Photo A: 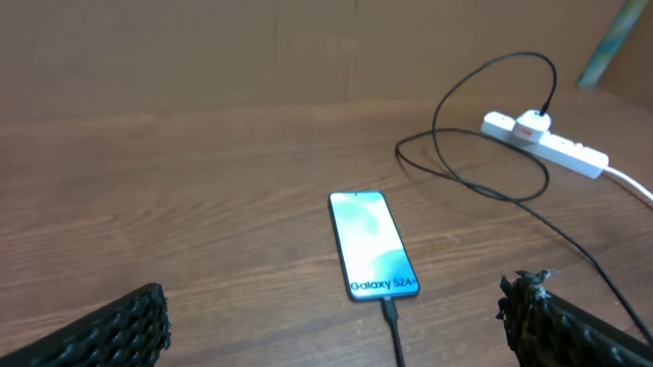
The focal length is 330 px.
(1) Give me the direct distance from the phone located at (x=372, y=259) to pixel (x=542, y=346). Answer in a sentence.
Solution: My estimate is 28.8 cm.
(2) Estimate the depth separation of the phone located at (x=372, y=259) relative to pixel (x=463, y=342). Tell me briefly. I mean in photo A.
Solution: 5.6 cm, approximately.
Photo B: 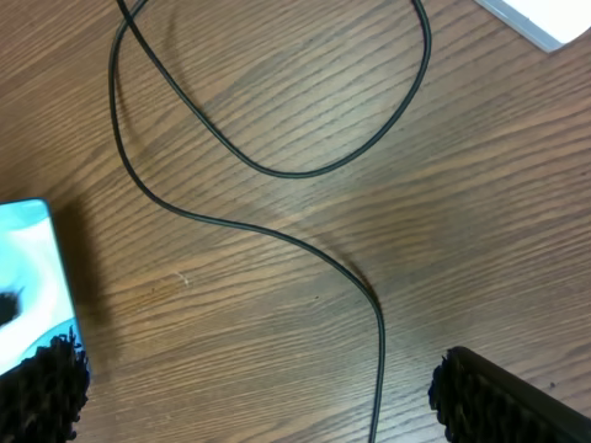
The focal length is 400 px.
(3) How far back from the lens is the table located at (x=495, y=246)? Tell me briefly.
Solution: Roughly 30.0 cm.
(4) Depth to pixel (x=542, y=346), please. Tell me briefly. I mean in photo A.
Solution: 8.1 cm, roughly.
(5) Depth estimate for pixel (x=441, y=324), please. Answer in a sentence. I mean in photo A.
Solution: The camera is 32.1 cm from pixel (x=441, y=324).
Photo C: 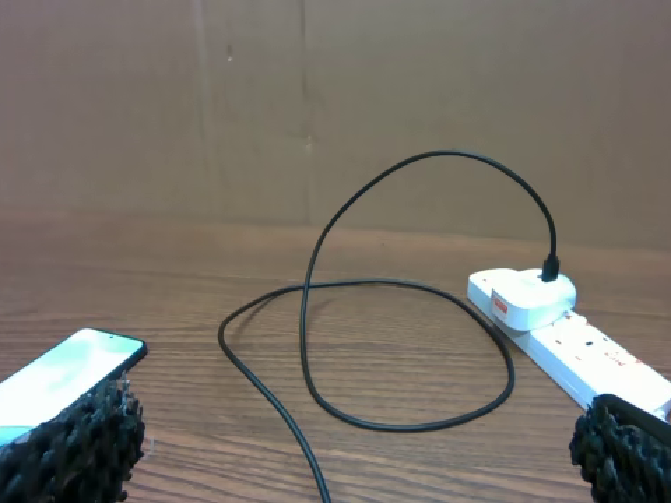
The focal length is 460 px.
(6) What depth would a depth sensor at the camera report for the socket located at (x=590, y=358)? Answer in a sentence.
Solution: The camera is 33.8 cm from the socket located at (x=590, y=358).
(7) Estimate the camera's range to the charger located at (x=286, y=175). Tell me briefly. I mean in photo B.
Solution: About 31.7 cm from the camera.
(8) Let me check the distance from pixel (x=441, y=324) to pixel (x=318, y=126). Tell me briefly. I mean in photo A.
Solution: ~38.7 cm
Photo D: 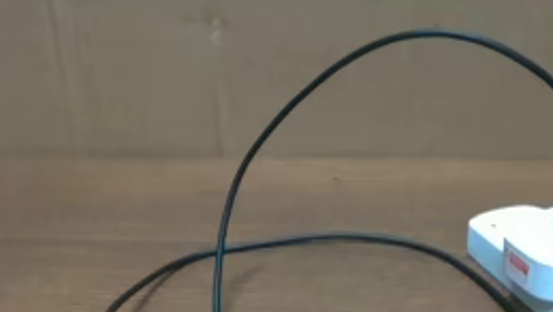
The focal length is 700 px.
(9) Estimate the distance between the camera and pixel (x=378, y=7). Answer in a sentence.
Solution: I'd say 58.6 cm.
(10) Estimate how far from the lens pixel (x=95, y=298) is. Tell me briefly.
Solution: 45.4 cm from the camera.
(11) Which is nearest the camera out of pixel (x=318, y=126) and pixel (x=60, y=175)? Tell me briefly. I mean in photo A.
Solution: Pixel (x=60, y=175), I think.
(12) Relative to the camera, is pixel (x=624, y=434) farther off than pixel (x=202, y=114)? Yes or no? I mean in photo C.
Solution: no
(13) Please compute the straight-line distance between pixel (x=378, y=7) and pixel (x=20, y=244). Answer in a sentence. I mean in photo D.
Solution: They're about 34.3 cm apart.
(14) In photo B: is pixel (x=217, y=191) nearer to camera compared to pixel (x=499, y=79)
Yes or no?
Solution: no
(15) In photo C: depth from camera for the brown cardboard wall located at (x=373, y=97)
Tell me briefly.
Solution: Close to 56.9 cm.
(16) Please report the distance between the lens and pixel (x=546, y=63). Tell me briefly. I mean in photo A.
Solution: Depth: 81.6 cm.
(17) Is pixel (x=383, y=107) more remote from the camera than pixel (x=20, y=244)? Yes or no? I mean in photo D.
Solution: yes
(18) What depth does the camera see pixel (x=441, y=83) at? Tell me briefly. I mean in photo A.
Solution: Depth: 74.9 cm.
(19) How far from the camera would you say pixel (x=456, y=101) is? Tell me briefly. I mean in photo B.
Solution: Close to 29.1 cm.
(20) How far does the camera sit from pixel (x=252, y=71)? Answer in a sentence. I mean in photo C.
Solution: That's 59.0 cm.
